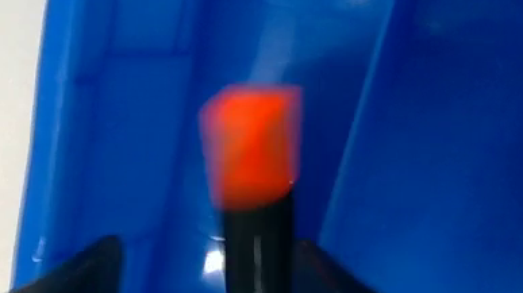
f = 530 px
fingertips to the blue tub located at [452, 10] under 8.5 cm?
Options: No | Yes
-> No
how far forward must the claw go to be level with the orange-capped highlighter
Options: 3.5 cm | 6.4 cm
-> 3.5 cm
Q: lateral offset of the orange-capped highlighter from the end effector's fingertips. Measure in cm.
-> Right by 1.3 cm
